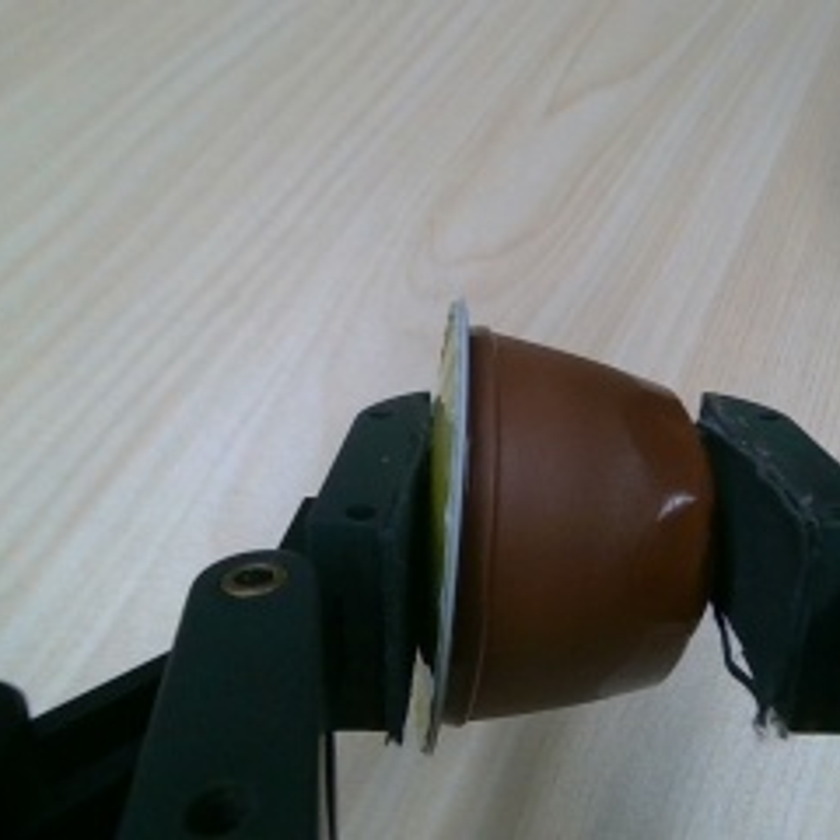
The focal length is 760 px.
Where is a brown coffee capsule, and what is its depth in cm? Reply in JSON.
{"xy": [572, 523], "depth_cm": 8.2}
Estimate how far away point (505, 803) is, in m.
0.14
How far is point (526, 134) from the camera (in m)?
0.23
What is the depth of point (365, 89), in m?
0.24
